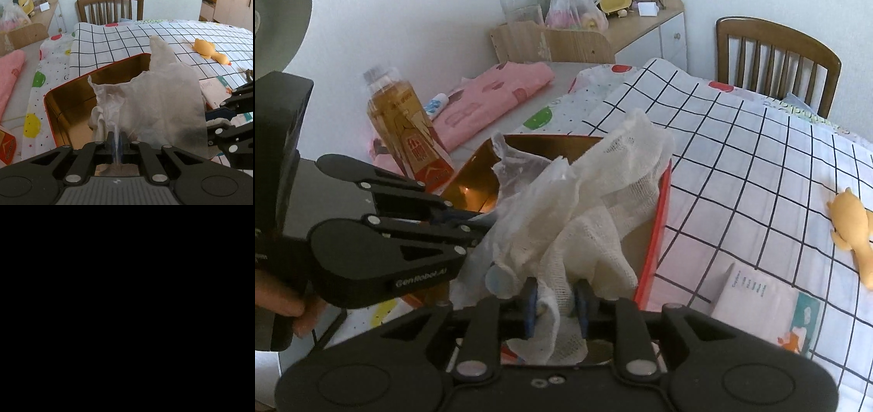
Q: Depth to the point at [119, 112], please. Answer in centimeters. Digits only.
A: 15.3
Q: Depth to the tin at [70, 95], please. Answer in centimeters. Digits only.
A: 21.4
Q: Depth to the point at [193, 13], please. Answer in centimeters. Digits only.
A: 116.1
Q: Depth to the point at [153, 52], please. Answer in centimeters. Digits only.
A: 16.6
